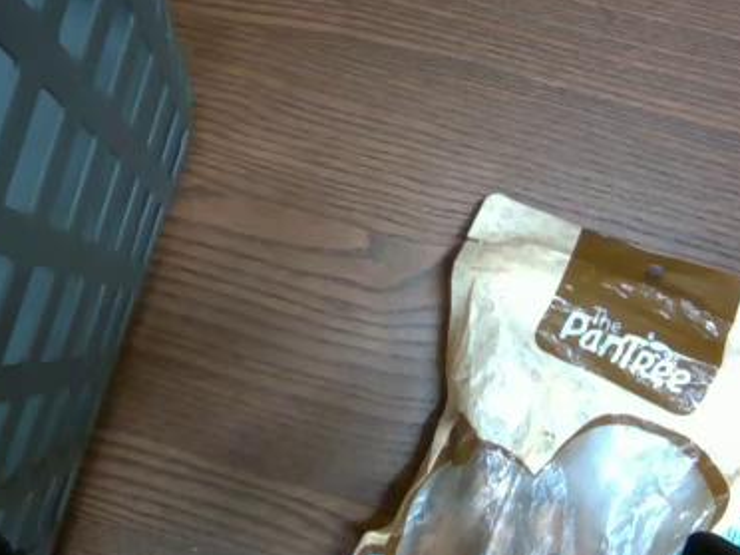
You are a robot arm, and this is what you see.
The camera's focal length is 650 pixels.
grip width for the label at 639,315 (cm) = 7.0
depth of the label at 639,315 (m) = 0.261
